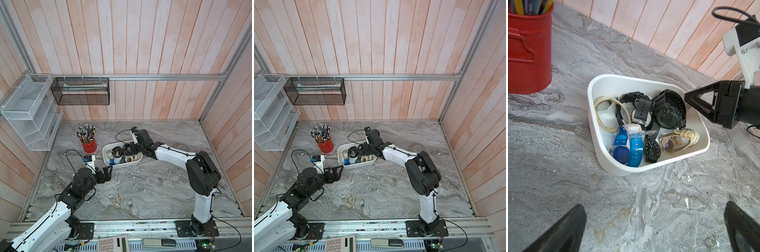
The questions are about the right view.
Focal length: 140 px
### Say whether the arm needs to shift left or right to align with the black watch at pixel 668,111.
It's right for the black watch at pixel 668,111.

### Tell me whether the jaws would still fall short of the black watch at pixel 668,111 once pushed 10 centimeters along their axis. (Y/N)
Y

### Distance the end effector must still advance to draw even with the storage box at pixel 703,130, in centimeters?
About 21.8 centimeters along the axis.

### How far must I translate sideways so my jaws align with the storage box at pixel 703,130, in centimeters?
For the storage box at pixel 703,130: 10.9 centimeters right.

